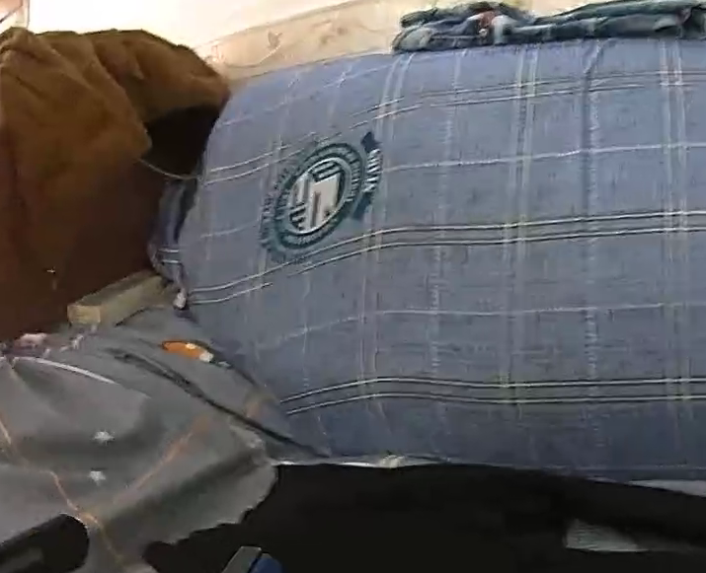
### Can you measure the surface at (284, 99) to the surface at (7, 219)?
~379 mm

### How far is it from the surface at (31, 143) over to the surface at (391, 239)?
~465 mm

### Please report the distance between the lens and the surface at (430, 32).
~698 mm

